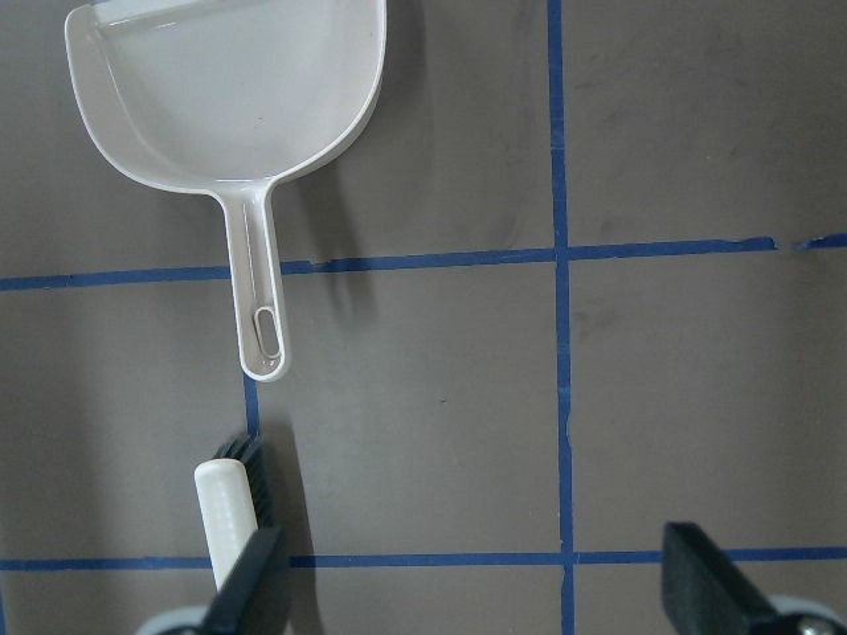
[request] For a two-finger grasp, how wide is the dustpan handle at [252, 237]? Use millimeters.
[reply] around 30 mm
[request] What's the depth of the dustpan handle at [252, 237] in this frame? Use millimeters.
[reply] around 395 mm
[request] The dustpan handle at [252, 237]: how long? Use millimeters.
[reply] around 124 mm
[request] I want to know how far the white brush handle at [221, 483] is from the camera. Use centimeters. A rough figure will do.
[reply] around 44 cm
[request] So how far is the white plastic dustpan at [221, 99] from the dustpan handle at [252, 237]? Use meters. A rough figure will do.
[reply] around 0.13 m
